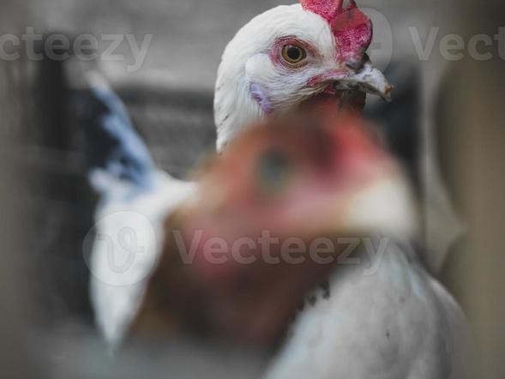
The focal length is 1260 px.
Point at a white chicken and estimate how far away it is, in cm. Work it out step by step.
Location: (243, 98)
Edges: (88, 255), (352, 2)
Size in the image = √((352 - 88)² + (255 - 2)²) = 366 px
Physical size ≈ 16.0 cm
Depth = focal length × physical size / size in the image = 1260 × 16.0 / 366 = 55.1 cm
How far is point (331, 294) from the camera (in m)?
0.577
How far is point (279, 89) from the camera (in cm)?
54.7
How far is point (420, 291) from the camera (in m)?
0.571
